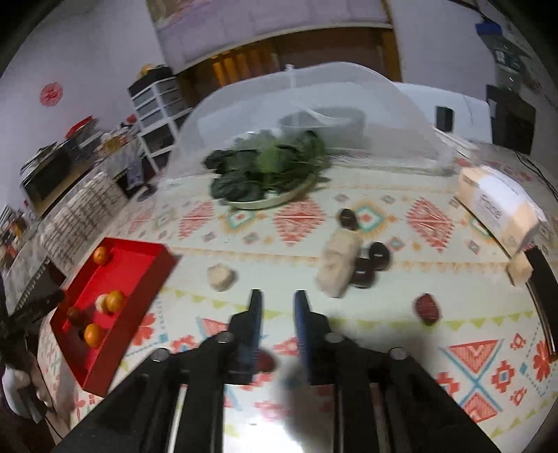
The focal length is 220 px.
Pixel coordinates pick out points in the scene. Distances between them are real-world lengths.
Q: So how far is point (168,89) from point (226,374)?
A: 1668 millimeters
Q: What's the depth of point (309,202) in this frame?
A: 310 millimeters
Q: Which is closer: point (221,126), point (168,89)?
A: point (221,126)
